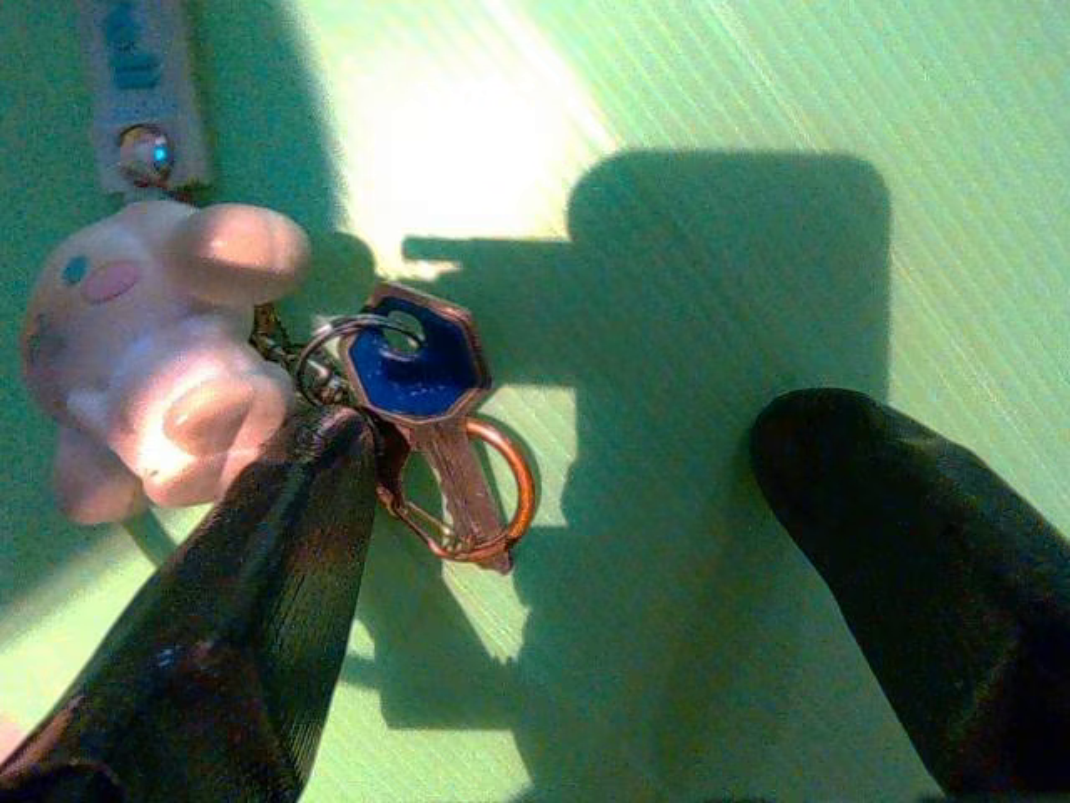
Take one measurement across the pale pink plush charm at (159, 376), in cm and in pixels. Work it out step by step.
Actual size ≈ 3.9 cm
Edges: (152, 502), (171, 201)
Size in pixels = √((171 - 152)² + (502 - 201)²) = 302 px
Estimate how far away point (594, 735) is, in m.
0.12
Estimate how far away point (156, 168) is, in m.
0.10
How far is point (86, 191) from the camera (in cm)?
9.6
